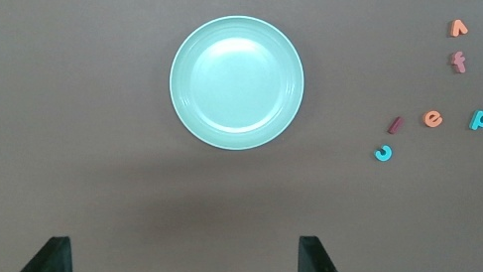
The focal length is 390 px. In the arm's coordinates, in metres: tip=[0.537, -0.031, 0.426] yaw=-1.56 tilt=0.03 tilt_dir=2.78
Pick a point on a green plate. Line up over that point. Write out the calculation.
Green plate: at (237, 74)
Going straight down, the gripper lands at: (206, 108)
Gap right in the image ≈ 0.049 m
Gap up in the image ≈ 0.049 m
Image right, in the arm's axes = (cos(yaw), sin(yaw)) = (cos(-1.56), sin(-1.56)) = (0.011, -1.000)
Image up, in the arm's axes = (-sin(yaw), cos(yaw)) = (1.000, 0.011)
Move = gap right * image right + gap up * image up = 0.049 * (0.011, -1.000) + 0.049 * (1.000, 0.011) = (0.050, -0.048) m
Target = tip + move = (0.537, -0.031) + (0.050, -0.048) = (0.587, -0.079) m
Distance to move = sqrt(0.050^2 + (-0.048)^2) = 0.069 m
Lined up already (within 0.02 m)? 0.069 >= 0.02, so no
